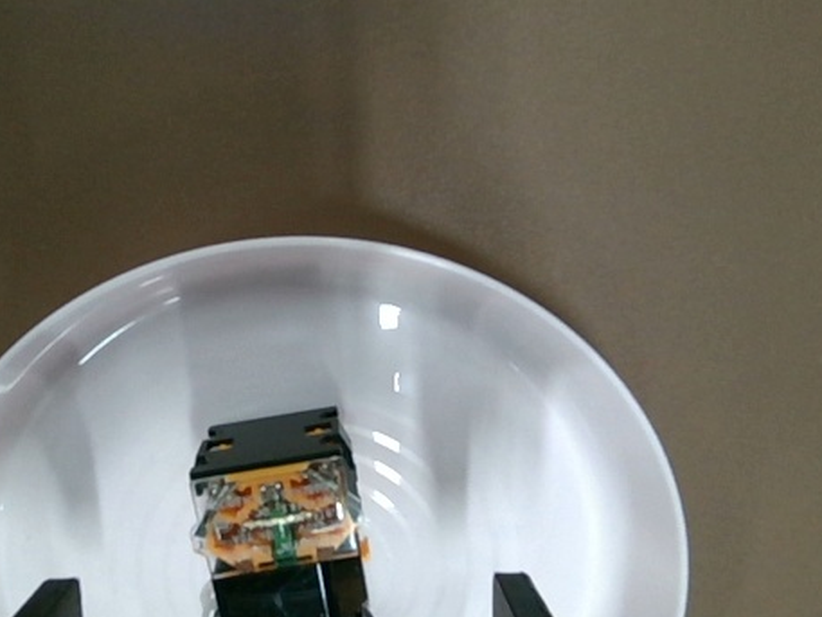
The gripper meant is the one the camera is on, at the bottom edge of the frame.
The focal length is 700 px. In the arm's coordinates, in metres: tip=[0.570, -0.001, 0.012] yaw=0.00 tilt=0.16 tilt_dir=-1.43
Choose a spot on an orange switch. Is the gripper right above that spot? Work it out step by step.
Orange switch: pixel (279, 520)
Where the gripper would land: (287, 587)
Gap right in the picture ~ -0.001 m
Gap up in the picture ~ 0.024 m
Picture right, in the arm's axes = (cos(yaw), sin(yaw)) = (cos(0.00), sin(0.00)) = (1.000, 0.000)
Picture up, in the arm's axes = (-sin(yaw), cos(yaw)) = (0.000, 1.000)
Move = gap right * picture right + gap up * picture up = -0.001 * (1.000, 0.000) + 0.024 * (0.000, 1.000) = (-0.001, 0.024) m
Target = tip + move = (0.570, -0.001) + (-0.001, 0.024) = (0.569, 0.023) m
Length of the move = sqrt((-0.001)**2 + 0.024**2) = 0.024 m
Lined up (within 0.02 m)? 0.024 >= 0.02, so no
